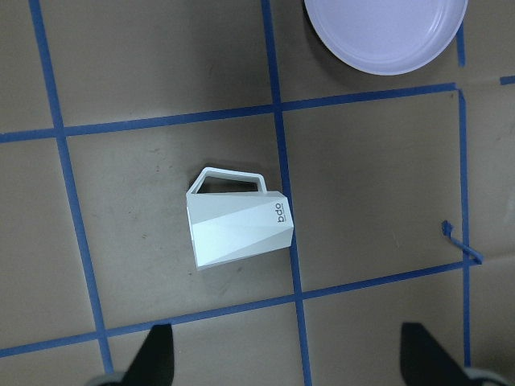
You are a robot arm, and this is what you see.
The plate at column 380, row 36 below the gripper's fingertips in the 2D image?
Nope.
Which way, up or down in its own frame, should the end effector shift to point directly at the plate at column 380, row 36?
Up.
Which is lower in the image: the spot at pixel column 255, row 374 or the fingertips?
The spot at pixel column 255, row 374.
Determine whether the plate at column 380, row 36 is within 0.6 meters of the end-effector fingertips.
Yep.
